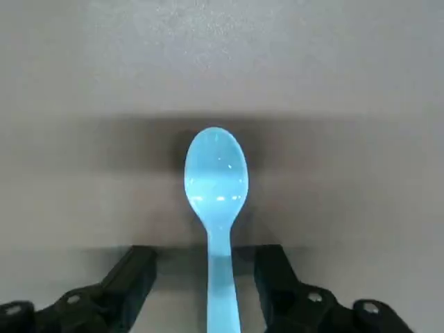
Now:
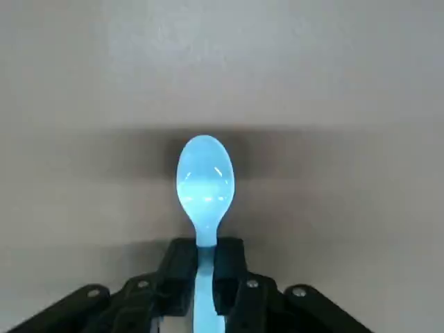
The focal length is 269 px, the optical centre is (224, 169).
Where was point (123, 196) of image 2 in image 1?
[118, 193]
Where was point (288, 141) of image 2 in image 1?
[306, 129]
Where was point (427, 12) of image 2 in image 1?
out of view
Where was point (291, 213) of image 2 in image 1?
[306, 210]
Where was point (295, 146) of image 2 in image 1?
[313, 135]
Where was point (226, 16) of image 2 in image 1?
out of view
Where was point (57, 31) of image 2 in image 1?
out of view
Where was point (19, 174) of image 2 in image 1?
out of view
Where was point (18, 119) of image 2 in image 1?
out of view
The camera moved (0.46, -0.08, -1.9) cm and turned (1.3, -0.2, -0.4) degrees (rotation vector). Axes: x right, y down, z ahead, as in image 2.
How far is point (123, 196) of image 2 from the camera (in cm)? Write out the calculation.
Same point in image 1: (118, 193)
Lens distortion: small
With the camera's turn undone = (118, 193) rotated by (-1.3, 0.2, 0.4) degrees = (119, 198)
Shift in x = 119 - 123 = -4 px, too small to triangulate
Depth by eye ≈ 16.0 cm
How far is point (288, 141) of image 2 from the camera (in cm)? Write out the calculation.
Same point in image 1: (306, 129)
Lens distortion: small
With the camera's turn undone = (306, 129) rotated by (-1.3, 0.2, 0.4) degrees = (307, 136)
Shift in x = 307 - 288 = 19 px
Pixels from centre = 307 - 224 = 83 px
Depth = (focal length × move right - pixels from centre × move ahead) / shift = (269 × 0.46 - 83 × (-1.9)) / 19 = (123.74 - (-157.7)) / 19 = 281.44 / 19 = 14.8 cm
